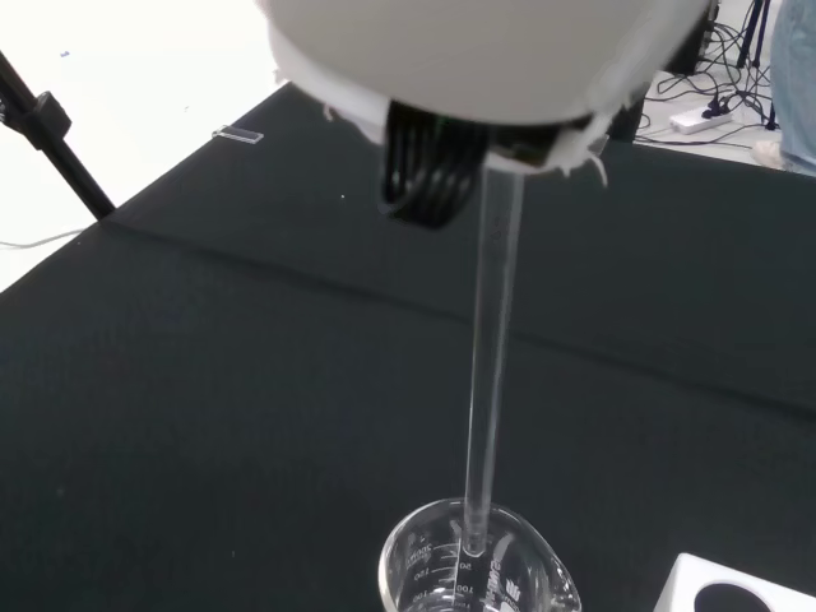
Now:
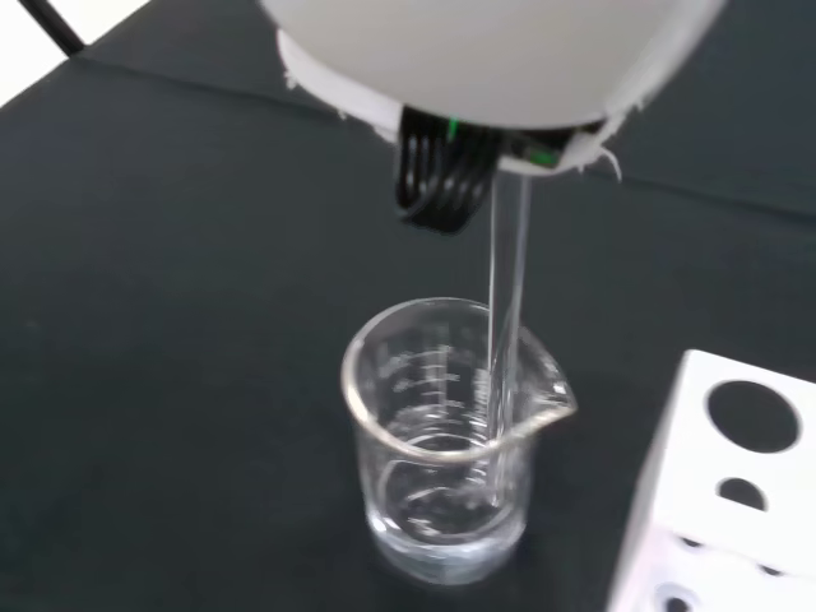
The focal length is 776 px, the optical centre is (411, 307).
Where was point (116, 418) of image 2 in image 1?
[143, 589]
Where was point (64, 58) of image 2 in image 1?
[94, 220]
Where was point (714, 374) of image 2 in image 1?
[703, 576]
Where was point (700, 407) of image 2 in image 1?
[692, 609]
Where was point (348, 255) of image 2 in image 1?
[359, 425]
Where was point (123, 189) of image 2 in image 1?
[149, 353]
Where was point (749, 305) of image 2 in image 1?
[724, 486]
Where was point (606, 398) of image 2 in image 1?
[600, 577]
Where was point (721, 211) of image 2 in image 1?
[695, 392]
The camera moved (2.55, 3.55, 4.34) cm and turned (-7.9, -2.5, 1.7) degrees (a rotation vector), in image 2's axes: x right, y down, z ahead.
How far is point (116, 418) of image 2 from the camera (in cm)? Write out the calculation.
Match in image 1: (143, 589)
Lens distortion: small
With the camera's turn undone = (143, 589) rotated by (7.9, 2.5, -1.7) degrees = (196, 477)
Shift in x = 196 - 116 = 80 px
Pixels from centre = 196 - 411 = -215 px
Depth = (focal length * move right - pixels from centre * move ahead) / shift = (776 * 2.55 - (-215) * 4.34) / 80 = (1978.8 - (-933.1)) / 80 = 2911.9 / 80 = 36.4 cm
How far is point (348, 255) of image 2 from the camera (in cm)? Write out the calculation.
Match in image 1: (359, 425)
Lens distortion: small
With the camera's turn undone = (359, 425) rotated by (7.9, 2.5, -1.7) degrees = (395, 318)
Shift in y = 318 - 255 = 63 px
Pixels from centre = 318 - 307 = 11 px
Depth = (focal length * move down - pixels from centre * move ahead) / shift = (776 * 3.55 - 11 * 4.34) / 63 = (2754.8 - 47.74) / 63 = 2707.06 / 63 = 43.0 cm
